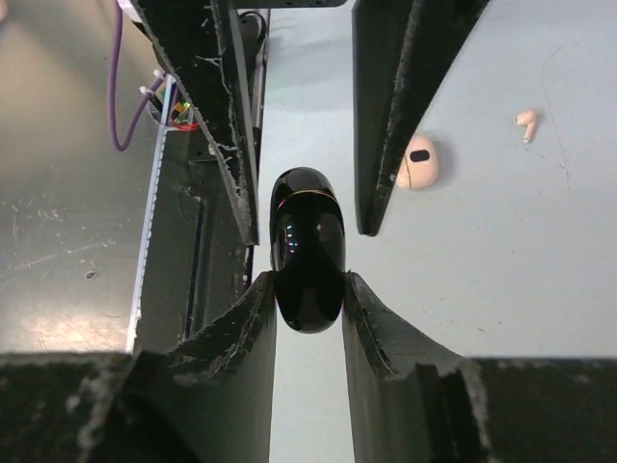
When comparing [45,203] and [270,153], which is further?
[45,203]

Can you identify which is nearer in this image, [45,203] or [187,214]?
[187,214]

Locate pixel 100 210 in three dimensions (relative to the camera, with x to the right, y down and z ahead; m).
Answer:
(-0.246, -0.025, 0.492)

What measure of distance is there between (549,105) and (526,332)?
226 mm

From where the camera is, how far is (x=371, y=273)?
402 millimetres

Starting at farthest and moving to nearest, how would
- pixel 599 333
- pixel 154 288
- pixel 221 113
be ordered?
pixel 154 288, pixel 599 333, pixel 221 113

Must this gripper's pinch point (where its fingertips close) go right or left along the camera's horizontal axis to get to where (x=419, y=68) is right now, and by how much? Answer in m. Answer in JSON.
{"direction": "right", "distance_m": 0.025}

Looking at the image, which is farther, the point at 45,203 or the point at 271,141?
the point at 45,203

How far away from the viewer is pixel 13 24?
2.078 feet

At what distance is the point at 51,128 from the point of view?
550 mm

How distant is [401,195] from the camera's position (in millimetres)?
418

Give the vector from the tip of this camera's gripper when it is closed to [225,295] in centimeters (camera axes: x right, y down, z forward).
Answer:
(-8.7, 4.8, 27.7)

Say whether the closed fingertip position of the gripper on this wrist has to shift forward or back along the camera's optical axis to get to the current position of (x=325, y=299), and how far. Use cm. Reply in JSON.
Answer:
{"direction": "back", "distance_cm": 2.0}

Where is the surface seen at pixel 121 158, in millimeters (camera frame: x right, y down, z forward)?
(-228, -89, 509)

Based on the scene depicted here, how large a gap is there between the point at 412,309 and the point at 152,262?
278mm

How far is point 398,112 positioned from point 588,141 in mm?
380

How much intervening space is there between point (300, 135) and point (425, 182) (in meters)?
0.15

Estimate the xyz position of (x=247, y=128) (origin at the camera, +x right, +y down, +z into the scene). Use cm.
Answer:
(-1.6, -2.7, 11.1)

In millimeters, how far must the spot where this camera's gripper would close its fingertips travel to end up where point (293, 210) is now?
36

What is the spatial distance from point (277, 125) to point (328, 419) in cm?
31.3

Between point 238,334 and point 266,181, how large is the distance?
0.38m

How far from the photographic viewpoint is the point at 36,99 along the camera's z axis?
0.57m

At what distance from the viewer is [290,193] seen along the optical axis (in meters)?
0.13

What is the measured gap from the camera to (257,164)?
18.48 inches

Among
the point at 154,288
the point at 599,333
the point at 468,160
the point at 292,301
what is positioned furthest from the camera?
the point at 154,288

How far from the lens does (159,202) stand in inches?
18.72

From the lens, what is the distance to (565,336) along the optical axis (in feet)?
1.15
